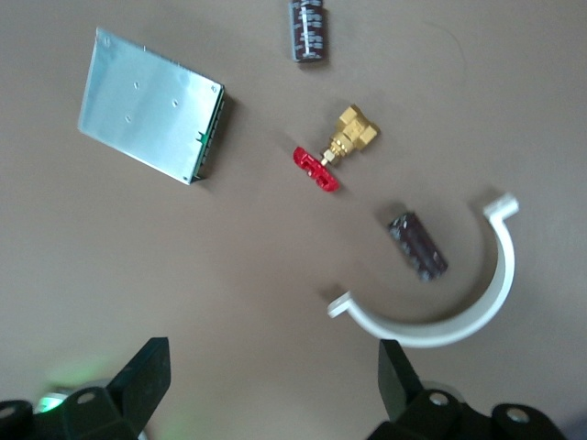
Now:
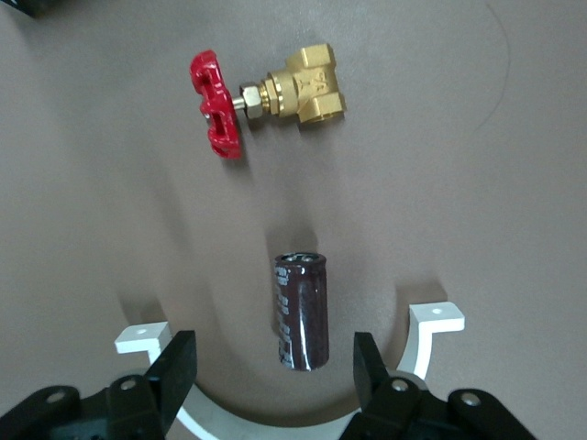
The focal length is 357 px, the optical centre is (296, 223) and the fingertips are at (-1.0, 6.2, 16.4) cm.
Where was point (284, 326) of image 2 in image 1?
[412, 260]
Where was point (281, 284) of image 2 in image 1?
[397, 239]
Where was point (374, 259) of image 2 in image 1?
[445, 195]
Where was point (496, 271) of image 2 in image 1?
[527, 159]
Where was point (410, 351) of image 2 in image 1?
[497, 236]
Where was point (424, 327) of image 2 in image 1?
[494, 219]
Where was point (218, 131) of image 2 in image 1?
[324, 182]
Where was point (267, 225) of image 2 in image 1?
[372, 211]
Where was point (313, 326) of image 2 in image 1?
[427, 251]
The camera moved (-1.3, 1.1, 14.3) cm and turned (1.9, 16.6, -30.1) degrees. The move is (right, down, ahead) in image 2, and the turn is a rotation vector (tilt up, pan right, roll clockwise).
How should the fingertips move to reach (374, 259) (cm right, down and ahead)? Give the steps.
Match in image 1: (445, 195)
Lens distortion: small
Corrected for the turn = (445, 195) rotated by (-1.9, -16.6, 30.1) degrees = (330, 255)
Parallax in x = 330 − 374 = -44 px
Pixels from centre = 330 − 296 = 34 px
Depth = (focal length × move right − pixels from centre × move ahead) ÷ parallax = (357 × (-1.3) − 34 × 14.3) ÷ (-44) = (-464.1 − 486.2) ÷ (-44) = -950.3 ÷ (-44) = 21.6 cm
Right of the camera = (x − centre x) × depth ÷ focal length = (374 − 296) × 21.6 ÷ 357 = 4.7 cm
Down from the camera = (y − centre y) × depth ÷ focal length = (259 − 223) × 21.6 ÷ 357 = 2.2 cm
Offset = (right, down, depth) − fingertips = (4.7, 2.2, 21.6) − (-1.0, 6.2, 16.4) = (5.7, -4.0, 5.2) cm
Between the fingers? no
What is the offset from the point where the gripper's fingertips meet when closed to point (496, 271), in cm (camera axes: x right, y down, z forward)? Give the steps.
Match in image 1: (527, 159)
Lens distortion: small
Corrected for the turn = (527, 159) rotated by (-1.9, -16.6, 30.1) degrees = (402, 262)
Parallax in x = 402 − 496 = -94 px
Pixels from centre = 402 − 296 = 106 px
Depth = (focal length × move right − pixels from centre × move ahead) ÷ parallax = (357 × (-1.3) − 106 × 14.3) ÷ (-94) = (-464.1 − 1515.8) ÷ (-94) = -1979.9 ÷ (-94) = 21.1 cm
Right of the camera ≈ 12.0 cm
Down from the camera ≈ 2.9 cm
Offset = (right, down, depth) − fingertips = (12.0, 2.9, 21.1) − (-1.0, 6.2, 16.4) = (13.0, -3.3, 4.7) cm
Between the fingers? no
